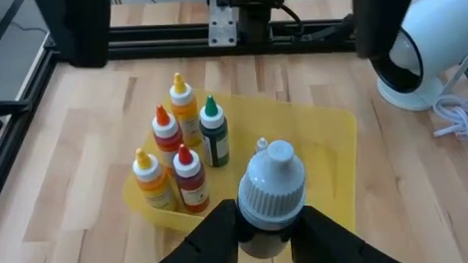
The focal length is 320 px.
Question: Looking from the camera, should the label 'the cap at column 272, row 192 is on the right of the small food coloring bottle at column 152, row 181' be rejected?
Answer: No

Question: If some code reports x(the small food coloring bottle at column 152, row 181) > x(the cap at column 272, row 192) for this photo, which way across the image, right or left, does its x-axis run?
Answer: Left

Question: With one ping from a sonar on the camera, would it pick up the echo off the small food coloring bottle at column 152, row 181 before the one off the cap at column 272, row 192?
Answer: No

